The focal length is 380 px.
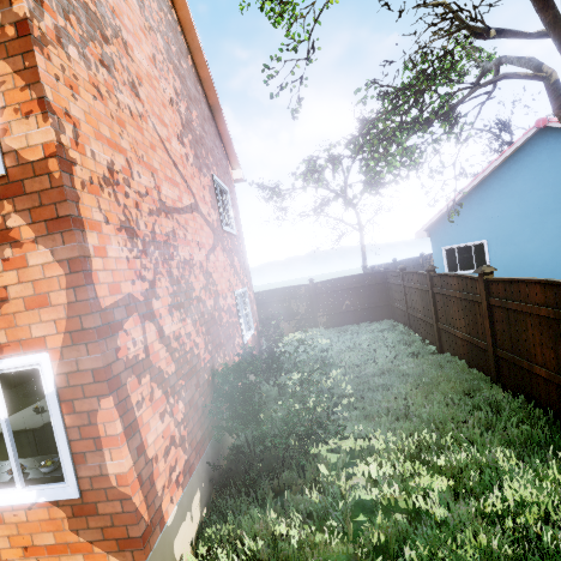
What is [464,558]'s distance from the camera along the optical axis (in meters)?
3.70

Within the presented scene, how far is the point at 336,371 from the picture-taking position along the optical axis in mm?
11206

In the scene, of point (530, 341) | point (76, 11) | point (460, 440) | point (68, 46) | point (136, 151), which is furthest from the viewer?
point (530, 341)

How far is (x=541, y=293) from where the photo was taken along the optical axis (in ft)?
20.2

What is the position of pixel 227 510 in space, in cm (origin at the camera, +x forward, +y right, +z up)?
(502, -74, -316)

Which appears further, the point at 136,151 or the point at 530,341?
the point at 530,341

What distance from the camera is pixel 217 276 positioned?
8317 mm

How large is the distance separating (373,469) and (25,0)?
6482 mm

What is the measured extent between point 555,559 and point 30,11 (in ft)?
22.6

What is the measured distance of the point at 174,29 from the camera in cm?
849

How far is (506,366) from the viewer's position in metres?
7.59

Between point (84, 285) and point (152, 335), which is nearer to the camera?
point (84, 285)

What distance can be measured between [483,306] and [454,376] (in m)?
1.73

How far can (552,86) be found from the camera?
332 inches

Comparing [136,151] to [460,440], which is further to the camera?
[460,440]

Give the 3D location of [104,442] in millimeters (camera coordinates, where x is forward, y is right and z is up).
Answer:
(3327, -1618, -1496)

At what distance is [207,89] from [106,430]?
9797 millimetres

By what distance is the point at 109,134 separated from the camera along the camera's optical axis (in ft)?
14.2

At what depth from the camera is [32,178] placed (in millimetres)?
3269

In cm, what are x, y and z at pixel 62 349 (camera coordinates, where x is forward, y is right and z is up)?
(332, -198, -63)

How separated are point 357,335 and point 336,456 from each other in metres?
9.81

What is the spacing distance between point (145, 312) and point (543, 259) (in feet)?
55.7

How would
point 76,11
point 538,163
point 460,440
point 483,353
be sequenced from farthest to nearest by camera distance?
point 538,163 > point 483,353 > point 460,440 > point 76,11
